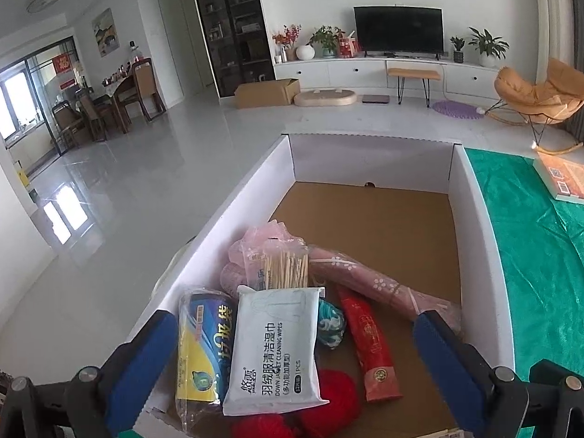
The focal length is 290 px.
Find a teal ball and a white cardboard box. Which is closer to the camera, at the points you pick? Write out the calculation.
Teal ball: at (331, 323), depth ≈ 25.5 cm
White cardboard box: at (484, 237), depth ≈ 23.2 cm
Compare the depths: 23.2 < 25.5
Closer: white cardboard box
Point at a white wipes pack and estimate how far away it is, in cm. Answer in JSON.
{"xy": [276, 349], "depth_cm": 21.4}
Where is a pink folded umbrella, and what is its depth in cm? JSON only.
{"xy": [365, 286], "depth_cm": 27.7}
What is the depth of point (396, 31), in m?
2.168
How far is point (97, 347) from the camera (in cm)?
103.5
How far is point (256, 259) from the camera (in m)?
0.279
